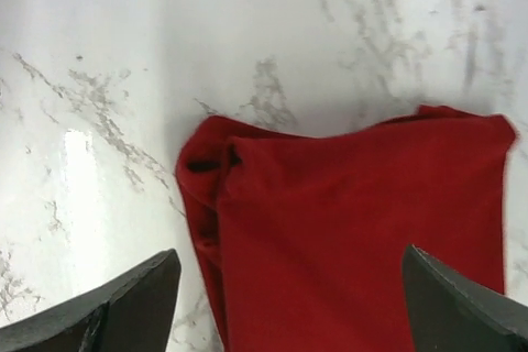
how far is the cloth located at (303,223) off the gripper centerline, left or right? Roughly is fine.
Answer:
8 mm to the right
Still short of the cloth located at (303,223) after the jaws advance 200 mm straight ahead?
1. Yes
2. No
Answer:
2. No
